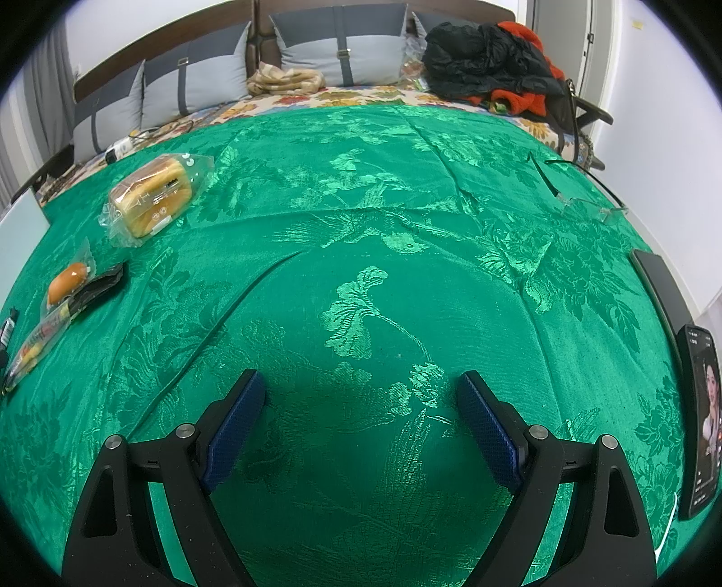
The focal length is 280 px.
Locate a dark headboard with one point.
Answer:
[157, 50]

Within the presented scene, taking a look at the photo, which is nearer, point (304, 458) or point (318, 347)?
point (304, 458)

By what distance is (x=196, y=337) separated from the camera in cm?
13.2

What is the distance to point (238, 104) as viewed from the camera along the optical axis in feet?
2.637

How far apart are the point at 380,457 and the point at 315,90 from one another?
3.677ft

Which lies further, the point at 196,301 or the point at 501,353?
the point at 196,301

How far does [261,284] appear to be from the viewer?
6.04 inches

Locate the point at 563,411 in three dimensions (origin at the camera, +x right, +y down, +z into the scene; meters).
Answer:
(0.102, 0.055, 0.101)

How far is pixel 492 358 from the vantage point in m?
0.122

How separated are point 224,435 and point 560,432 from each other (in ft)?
0.463

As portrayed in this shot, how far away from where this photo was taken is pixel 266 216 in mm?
195

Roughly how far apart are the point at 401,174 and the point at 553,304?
0.166 metres

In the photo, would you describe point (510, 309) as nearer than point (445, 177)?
Yes

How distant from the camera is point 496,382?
115 mm

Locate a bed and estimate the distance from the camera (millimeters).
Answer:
(361, 190), 213 millimeters

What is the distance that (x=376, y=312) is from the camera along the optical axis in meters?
0.141

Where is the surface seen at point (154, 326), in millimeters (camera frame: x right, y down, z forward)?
(-122, 16, 135)

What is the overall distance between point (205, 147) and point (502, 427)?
1.474 ft

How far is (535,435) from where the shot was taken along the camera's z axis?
66mm
